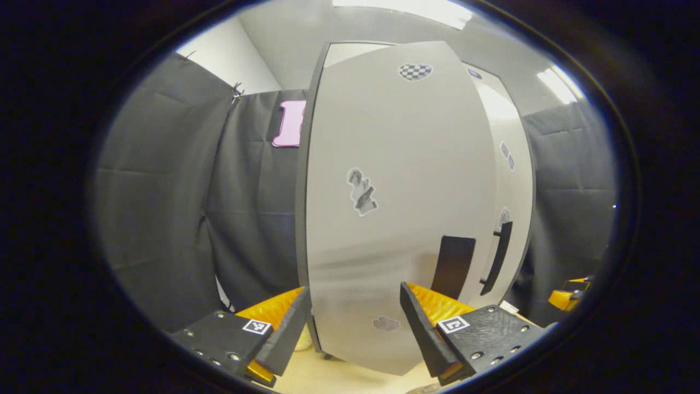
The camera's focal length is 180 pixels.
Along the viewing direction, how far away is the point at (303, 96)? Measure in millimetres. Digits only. 769
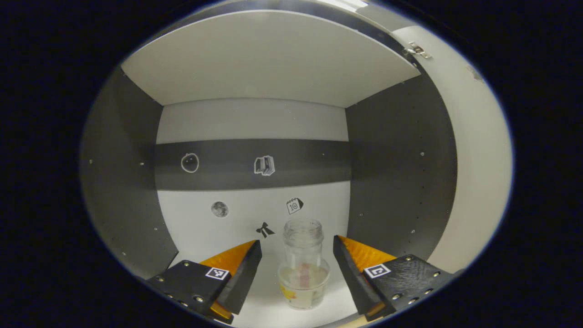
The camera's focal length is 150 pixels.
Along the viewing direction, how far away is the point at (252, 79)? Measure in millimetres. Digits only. 221
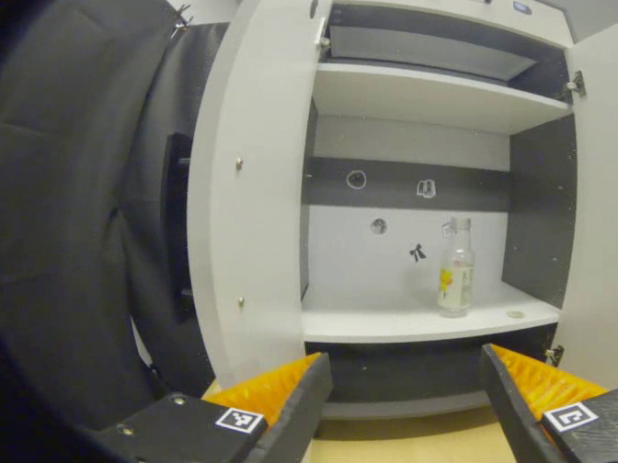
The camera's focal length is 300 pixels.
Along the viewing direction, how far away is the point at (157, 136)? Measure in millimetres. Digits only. 832
